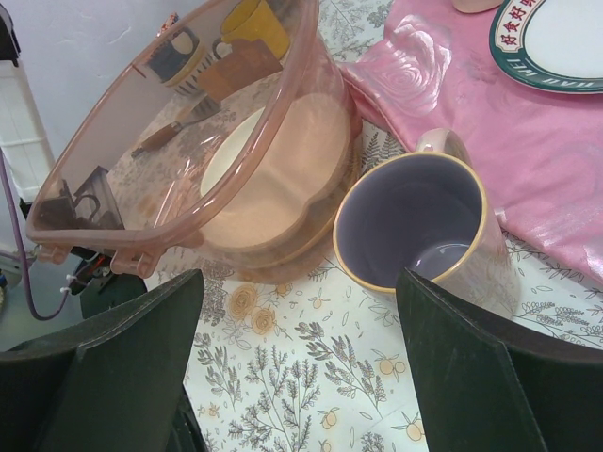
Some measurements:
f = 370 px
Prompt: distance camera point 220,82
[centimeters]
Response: approx. 55.5 cm

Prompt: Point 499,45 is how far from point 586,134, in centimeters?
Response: approx. 12.4 cm

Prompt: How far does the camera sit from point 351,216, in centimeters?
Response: approx. 23.0 cm

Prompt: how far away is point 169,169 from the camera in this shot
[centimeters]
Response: approx. 66.5 cm

